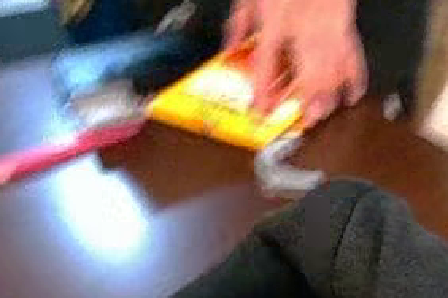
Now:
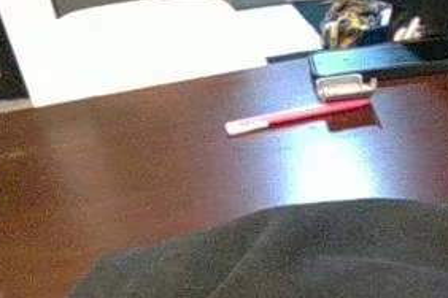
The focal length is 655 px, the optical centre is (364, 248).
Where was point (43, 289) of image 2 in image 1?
out of view
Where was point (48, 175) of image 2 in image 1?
out of view
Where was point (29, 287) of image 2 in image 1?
out of view
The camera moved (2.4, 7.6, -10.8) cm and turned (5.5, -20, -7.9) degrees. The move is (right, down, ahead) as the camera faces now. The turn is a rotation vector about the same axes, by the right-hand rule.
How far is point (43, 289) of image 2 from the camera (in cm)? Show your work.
Same point in image 1: out of view, so can't triangulate
Depth by eye ≈ 40.0 cm
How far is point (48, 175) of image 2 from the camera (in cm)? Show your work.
Same point in image 1: out of view, so can't triangulate
Depth by eye ≈ 54.4 cm
